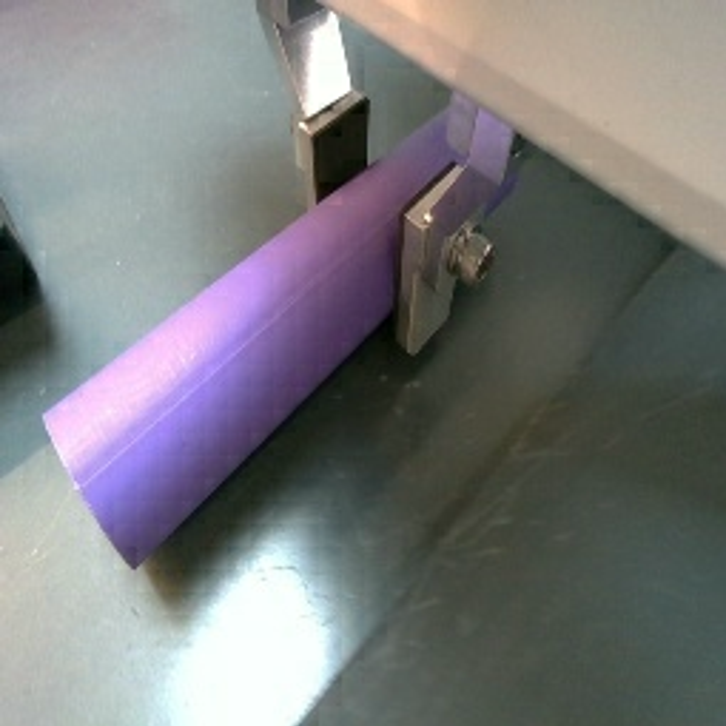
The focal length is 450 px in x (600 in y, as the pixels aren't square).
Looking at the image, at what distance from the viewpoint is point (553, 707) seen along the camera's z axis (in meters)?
0.068

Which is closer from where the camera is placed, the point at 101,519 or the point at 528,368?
the point at 101,519

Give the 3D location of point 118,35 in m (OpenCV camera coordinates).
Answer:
(-0.134, -0.134, 0.239)

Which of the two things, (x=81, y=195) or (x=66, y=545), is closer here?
(x=66, y=545)

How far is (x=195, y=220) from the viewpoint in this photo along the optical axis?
0.173 meters

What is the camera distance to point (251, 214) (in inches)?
6.92

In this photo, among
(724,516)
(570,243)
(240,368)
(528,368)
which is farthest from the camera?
(570,243)

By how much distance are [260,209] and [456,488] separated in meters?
0.112

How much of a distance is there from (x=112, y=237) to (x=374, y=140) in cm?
11.4

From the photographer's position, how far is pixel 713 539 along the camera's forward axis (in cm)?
7.5

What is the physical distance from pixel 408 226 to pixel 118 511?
0.088 m

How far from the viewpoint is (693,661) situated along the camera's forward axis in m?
0.064

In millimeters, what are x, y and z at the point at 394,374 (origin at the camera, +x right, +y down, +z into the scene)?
(10, 3, 143)

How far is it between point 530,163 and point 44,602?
0.691 ft

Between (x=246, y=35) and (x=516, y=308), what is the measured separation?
19.0 centimetres

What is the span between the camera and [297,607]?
0.110 metres

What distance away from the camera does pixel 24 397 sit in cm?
13.4

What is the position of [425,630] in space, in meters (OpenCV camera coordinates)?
(0.013, 0.042, 0.092)

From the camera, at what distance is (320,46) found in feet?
0.451

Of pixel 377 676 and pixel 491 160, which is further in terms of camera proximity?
pixel 491 160

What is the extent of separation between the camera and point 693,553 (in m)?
0.075

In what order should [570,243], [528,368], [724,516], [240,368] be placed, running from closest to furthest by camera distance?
1. [724,516]
2. [240,368]
3. [528,368]
4. [570,243]

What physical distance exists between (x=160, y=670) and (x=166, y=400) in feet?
0.156
